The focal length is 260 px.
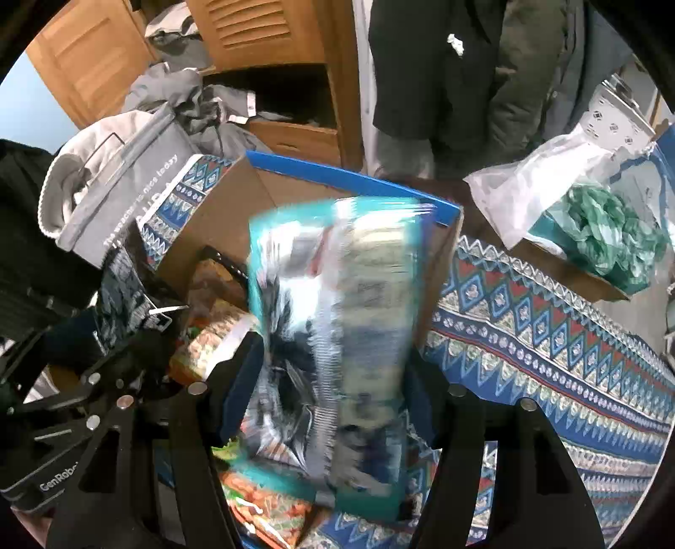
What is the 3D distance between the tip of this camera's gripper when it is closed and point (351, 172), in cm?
14.3

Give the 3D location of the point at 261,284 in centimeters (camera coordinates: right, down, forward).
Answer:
(-3.2, 0.5, 12.6)

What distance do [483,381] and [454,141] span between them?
0.392 m

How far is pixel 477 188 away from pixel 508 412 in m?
0.408

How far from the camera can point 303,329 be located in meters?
0.110

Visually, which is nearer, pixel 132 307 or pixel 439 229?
pixel 132 307

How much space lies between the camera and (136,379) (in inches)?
3.74

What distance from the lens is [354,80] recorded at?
1.706 ft

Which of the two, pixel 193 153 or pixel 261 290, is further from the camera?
pixel 193 153

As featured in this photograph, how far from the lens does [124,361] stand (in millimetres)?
92

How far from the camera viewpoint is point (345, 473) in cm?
9.5

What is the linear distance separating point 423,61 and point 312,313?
41.3 centimetres

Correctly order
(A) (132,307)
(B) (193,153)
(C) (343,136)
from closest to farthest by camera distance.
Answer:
(A) (132,307) < (B) (193,153) < (C) (343,136)

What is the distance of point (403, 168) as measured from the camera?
0.632 meters

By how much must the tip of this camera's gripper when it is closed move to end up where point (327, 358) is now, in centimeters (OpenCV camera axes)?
(-0.1, -0.2, -2.6)

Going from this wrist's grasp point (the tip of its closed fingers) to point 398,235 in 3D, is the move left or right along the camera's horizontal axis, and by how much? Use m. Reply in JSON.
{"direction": "right", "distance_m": 0.031}

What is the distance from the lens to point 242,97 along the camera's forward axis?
690mm

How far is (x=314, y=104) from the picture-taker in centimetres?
80.0

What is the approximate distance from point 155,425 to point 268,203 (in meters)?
0.295

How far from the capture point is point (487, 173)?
13.84 inches

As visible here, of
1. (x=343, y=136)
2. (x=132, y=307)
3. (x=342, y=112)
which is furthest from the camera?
(x=343, y=136)

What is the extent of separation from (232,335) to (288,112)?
87.6 cm

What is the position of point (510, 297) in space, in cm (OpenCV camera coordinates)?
(19.7, 2.5, 22.8)

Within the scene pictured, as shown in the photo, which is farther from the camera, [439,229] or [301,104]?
[301,104]

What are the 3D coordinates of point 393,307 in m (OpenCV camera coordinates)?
(0.027, 0.013, 0.101)

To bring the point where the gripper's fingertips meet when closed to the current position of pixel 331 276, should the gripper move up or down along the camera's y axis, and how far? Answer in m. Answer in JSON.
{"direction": "up", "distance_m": 0.035}

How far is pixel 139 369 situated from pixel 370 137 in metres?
0.598
